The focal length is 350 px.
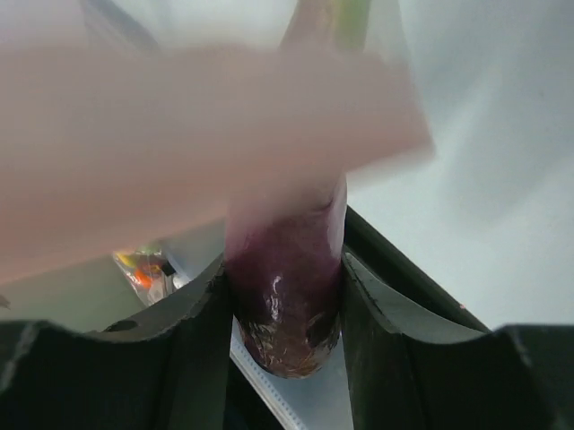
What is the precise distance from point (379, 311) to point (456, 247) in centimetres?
21.5

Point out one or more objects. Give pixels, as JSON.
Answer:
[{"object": "eggplant", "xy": [287, 305]}]

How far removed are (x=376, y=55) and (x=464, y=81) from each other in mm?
86

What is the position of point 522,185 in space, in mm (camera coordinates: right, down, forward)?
(145, -20, 218)

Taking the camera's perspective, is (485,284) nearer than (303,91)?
No

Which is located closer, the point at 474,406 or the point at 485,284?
the point at 474,406

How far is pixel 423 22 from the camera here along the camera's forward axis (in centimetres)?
22.0

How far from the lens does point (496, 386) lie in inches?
1.54

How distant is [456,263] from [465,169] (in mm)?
80

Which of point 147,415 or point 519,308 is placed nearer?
point 147,415

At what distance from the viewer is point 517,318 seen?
257mm

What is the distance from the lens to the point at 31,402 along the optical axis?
0.036 meters

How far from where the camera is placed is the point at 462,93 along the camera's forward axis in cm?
22.1

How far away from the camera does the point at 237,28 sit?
0.351 m

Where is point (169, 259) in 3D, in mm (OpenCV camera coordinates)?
(-271, 93, 776)

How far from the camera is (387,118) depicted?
0.164 metres

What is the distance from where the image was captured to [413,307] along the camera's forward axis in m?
0.087

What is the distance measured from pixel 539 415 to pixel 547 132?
21.5 cm
